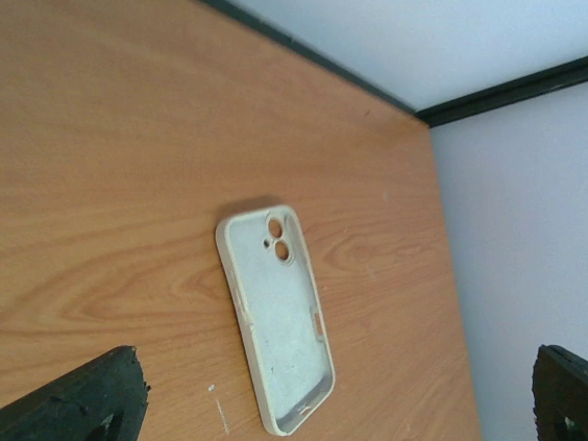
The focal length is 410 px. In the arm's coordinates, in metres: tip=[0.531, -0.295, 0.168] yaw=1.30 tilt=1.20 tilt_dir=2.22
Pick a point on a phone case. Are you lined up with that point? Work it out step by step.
Phone case: at (263, 251)
Going straight down, the gripper lands at: (41, 379)
Error right in the image ≈ 0.119 m
Error up in the image ≈ 0.089 m
Image right, in the arm's axes = (cos(yaw), sin(yaw)) = (cos(1.30), sin(1.30)) = (0.267, 0.964)
Image up, in the arm's axes = (-sin(yaw), cos(yaw)) = (-0.964, 0.267)
Move = error right · image right + error up · image up = 0.119 · (0.267, 0.964) + 0.089 · (-0.964, 0.267) = (-0.054, 0.138) m
Target = tip + move = (0.531, -0.295) + (-0.054, 0.138) = (0.477, -0.157) m
Length of the move = √((-0.054)² + 0.138²) = 0.148 m
Lined up (within 0.02 m)? 0.148 ≥ 0.02, so no
